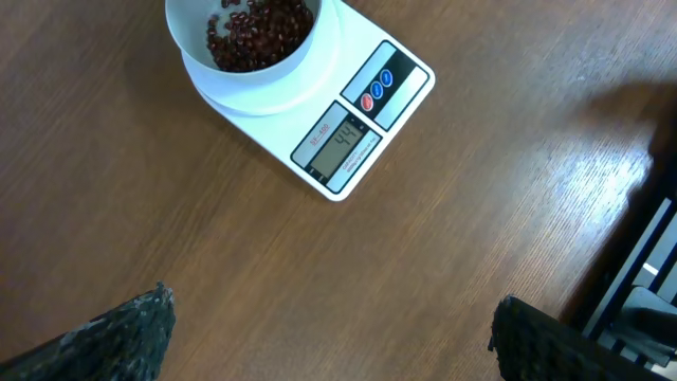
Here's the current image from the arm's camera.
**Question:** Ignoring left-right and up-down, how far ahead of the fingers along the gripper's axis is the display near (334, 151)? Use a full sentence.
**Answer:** Moving straight along its axis, the tool tip reaches the level of the display near (334, 151) after 224 millimeters.

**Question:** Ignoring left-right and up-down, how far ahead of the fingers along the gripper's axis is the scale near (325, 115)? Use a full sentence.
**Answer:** Moving straight along its axis, the tool tip reaches the level of the scale near (325, 115) after 239 millimeters.

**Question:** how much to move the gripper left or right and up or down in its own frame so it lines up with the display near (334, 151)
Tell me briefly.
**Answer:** The gripper should go 4 millimeters left and 33 millimeters down.

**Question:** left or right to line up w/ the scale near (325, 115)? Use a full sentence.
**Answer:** Horizontally, the scale near (325, 115) is offset from the gripper to the left.

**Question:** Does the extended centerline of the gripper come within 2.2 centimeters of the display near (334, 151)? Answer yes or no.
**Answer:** No.

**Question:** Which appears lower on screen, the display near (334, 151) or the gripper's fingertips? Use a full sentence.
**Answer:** The gripper's fingertips are lower in the image.

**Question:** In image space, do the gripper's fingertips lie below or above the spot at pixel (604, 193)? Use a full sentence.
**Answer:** In the 2D image, the gripper's fingertips are below the spot at pixel (604, 193).

